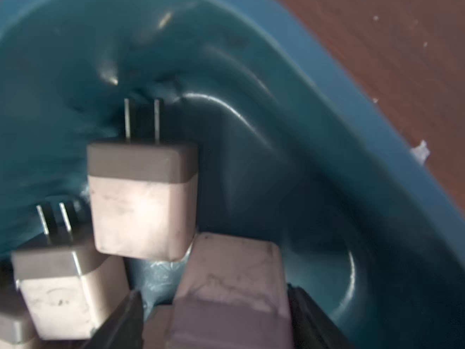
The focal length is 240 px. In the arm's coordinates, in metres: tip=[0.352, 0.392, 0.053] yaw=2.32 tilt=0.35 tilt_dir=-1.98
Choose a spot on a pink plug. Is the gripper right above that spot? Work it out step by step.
Pink plug: at (228, 287)
Spot straight below the gripper: (213, 306)
Gap right in the picture ≈ 0.006 m
Gap up in the picture ≈ 0.016 m
Picture right, in the arm's axes = (cos(yaw), sin(yaw)) = (cos(2.32), sin(2.32)) = (-0.681, 0.732)
Picture up, in the arm's axes = (-sin(yaw), cos(yaw)) = (-0.732, -0.681)
Move = gap right * picture right + gap up * picture up = 0.006 * (-0.681, 0.732) + 0.016 * (-0.732, -0.681) = (-0.016, -0.007) m
Target = tip + move = (0.352, 0.392) + (-0.016, -0.007) = (0.336, 0.385) m
Length of the move = sqrt((-0.016)^2 + (-0.007)^2) = 0.017 m
Lined up (within 0.02 m)? 0.017 < 0.02, so yes
